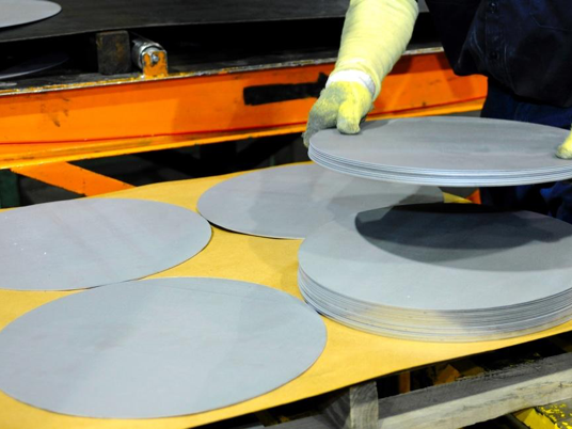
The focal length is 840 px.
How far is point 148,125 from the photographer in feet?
9.39

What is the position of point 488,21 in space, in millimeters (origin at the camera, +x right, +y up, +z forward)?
(558, 531, 2294)

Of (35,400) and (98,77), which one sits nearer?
(35,400)

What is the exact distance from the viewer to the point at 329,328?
167cm

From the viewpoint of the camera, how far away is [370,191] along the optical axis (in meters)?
2.38

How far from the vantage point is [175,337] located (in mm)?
1582

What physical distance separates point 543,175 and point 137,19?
1.96 meters

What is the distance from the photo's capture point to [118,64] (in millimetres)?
2839

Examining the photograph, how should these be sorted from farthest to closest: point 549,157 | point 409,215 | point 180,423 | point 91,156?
point 91,156 → point 409,215 → point 549,157 → point 180,423

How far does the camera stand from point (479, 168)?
5.17 ft

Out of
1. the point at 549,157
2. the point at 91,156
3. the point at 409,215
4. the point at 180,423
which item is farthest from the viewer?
the point at 91,156

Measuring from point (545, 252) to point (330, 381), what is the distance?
2.00ft

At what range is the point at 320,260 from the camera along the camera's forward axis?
1.78 metres

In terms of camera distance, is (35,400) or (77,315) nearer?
(35,400)

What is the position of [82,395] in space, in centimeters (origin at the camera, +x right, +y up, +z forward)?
(-34, -31, 142)

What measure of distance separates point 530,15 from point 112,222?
4.05 feet

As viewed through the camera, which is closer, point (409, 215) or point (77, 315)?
point (77, 315)

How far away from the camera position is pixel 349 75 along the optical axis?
2.09m

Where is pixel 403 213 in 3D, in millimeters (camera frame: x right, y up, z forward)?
(291, 1, 2055)

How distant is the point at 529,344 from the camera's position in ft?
6.52

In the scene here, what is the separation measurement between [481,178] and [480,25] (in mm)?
937

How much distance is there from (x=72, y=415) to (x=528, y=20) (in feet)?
5.09

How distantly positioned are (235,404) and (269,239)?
737mm
